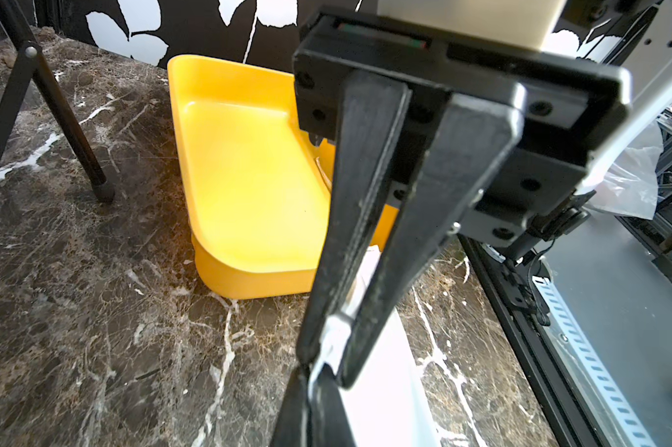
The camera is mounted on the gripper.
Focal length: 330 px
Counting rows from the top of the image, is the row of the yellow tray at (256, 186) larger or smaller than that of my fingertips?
smaller
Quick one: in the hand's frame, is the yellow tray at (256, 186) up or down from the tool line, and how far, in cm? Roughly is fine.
down 10
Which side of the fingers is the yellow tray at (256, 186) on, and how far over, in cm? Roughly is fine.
left 6
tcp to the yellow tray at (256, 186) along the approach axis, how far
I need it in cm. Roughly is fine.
33
